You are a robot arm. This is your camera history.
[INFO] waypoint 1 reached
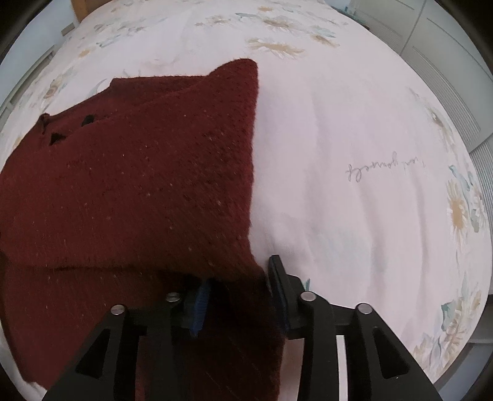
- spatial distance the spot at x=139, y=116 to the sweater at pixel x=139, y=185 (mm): 75
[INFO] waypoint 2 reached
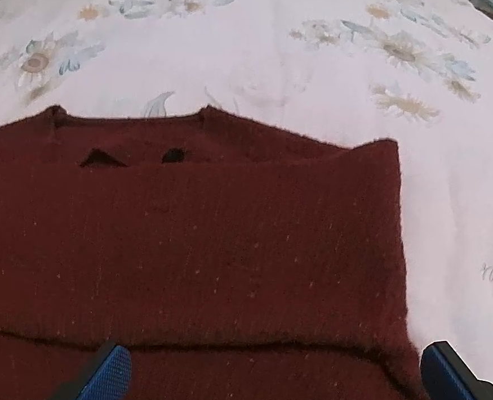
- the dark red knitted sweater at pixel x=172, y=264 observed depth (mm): 231
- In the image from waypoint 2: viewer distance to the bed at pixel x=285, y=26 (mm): 502
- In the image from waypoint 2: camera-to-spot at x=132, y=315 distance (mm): 208
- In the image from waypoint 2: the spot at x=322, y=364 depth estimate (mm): 190
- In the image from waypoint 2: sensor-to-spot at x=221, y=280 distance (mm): 223
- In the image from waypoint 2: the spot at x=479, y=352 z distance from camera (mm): 195
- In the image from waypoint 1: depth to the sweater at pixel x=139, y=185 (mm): 122
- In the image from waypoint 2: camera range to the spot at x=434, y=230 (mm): 262
